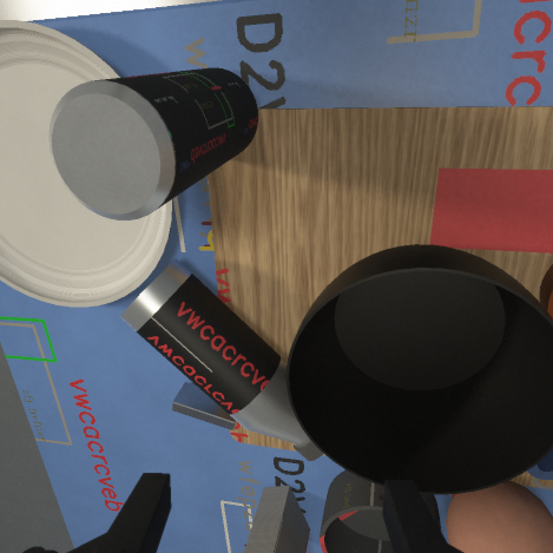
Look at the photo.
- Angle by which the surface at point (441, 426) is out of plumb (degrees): 17
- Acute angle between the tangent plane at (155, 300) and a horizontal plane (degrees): 32
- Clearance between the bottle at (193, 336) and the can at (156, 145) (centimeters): 7.0
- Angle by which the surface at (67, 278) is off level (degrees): 21
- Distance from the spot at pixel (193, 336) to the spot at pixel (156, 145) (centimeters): 16.2
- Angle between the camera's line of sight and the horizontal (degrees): 62
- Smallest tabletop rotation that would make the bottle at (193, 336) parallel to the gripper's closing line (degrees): 43
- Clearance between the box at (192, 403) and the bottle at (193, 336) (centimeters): 1.3
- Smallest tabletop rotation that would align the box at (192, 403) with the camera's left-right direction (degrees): 12
